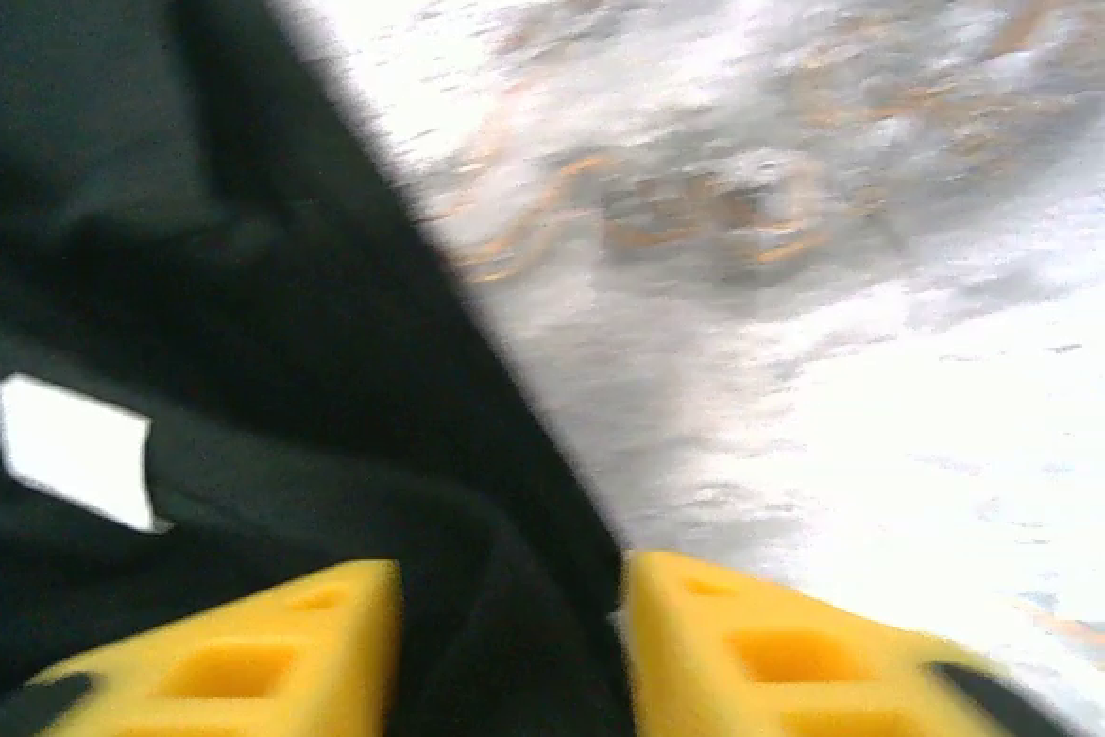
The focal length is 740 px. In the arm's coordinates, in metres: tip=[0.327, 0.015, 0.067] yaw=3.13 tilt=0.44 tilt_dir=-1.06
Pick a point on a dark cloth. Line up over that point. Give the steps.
Dark cloth: at (150, 223)
Going straight down, the gripper lands at: (570, 475)
Offset right in the picture ≈ -0.078 m
Offset up in the picture ≈ 0.051 m
Picture right, in the arm's axes = (cos(yaw), sin(yaw)) = (cos(3.13), sin(3.13)) = (-1.000, 0.012)
Picture up, in the arm's axes = (-sin(yaw), cos(yaw)) = (-0.012, -1.000)
Move = offset right × picture right + offset up × picture up = -0.078 × (-1.000, 0.012) + 0.051 × (-0.012, -1.000) = (0.077, -0.052) m
New position = tip + move = (0.327, 0.015) + (0.077, -0.052) = (0.404, -0.037) m
Distance to move = √(0.077² + (-0.052)²) = 0.093 m
Lined up already (within 0.02 m)? 0.093 ≥ 0.02, so no
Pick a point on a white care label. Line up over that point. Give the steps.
White care label: at (74, 446)
Going straight down, the gripper lands at: (570, 475)
Offset right in the picture ≈ -0.086 m
Offset up in the picture ≈ 0.010 m
Picture right, in the arm's axes = (cos(yaw), sin(yaw)) = (cos(3.13), sin(3.13)) = (-1.000, 0.012)
Picture up, in the arm's axes = (-sin(yaw), cos(yaw)) = (-0.012, -1.000)
Move = offset right × picture right + offset up × picture up = -0.086 × (-1.000, 0.012) + 0.010 × (-0.012, -1.000) = (0.086, -0.011) m
New position = tip + move = (0.327, 0.015) + (0.086, -0.011) = (0.413, 0.004) m
Distance to move = √(0.086² + (-0.011)²) = 0.087 m
Lined up already (within 0.02 m)? 0.087 ≥ 0.02, so no
